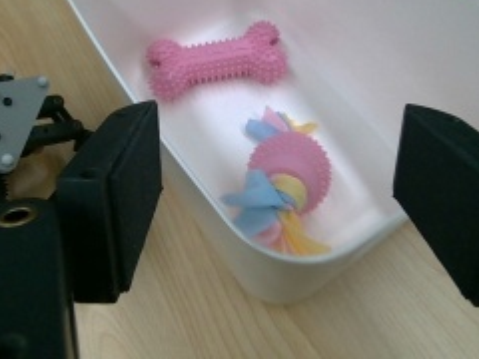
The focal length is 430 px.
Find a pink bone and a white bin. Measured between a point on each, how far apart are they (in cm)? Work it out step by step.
Pink bone: at (214, 58), depth ≈ 35.6 cm
White bin: at (460, 8), depth ≈ 23.7 cm
Difference in the image plane ≈ 14.3 cm
Depth difference = 35.6 - 23.7 = 11.9 cm
Straight-line distance = √(difference in the image plane² + depth difference²) = √(14.3² + 11.9²) = 18.6 cm
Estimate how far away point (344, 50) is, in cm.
34.7
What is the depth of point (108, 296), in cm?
7.6
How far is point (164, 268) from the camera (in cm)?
30.2
